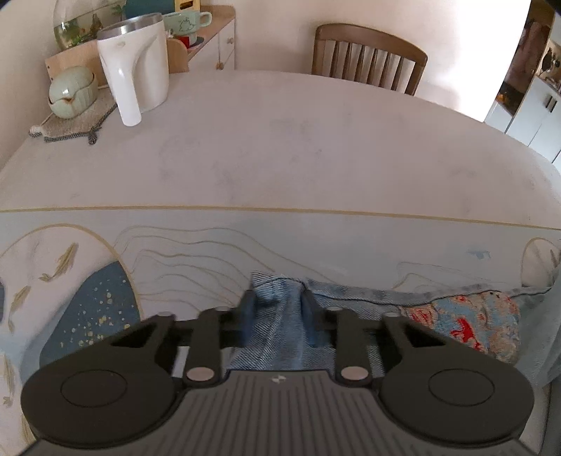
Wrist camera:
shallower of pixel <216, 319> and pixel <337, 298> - Pixel <216, 319>
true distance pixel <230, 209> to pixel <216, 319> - 13.5 cm
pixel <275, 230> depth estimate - 20.7 cm
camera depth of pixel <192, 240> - 19.6 cm
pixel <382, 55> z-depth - 75.4 cm
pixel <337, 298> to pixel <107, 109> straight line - 39.6 cm
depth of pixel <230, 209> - 21.6 cm
